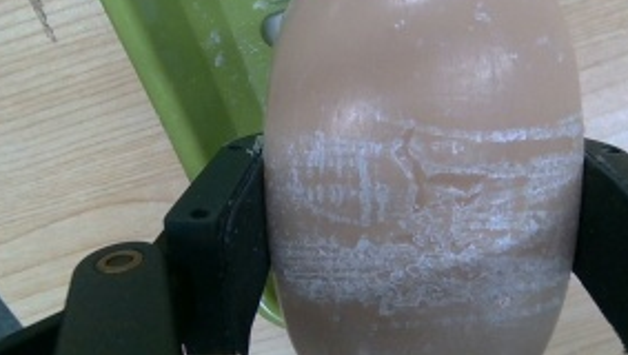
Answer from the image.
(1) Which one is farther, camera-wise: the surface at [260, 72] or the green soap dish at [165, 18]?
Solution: the surface at [260, 72]
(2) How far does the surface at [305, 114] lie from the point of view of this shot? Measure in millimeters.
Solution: approx. 70 mm
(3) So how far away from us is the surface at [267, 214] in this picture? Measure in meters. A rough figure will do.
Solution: approx. 0.09 m
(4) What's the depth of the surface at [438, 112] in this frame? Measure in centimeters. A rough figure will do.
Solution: approx. 6 cm
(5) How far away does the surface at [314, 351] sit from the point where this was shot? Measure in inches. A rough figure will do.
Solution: approx. 3 in
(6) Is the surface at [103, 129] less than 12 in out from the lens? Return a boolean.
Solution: true
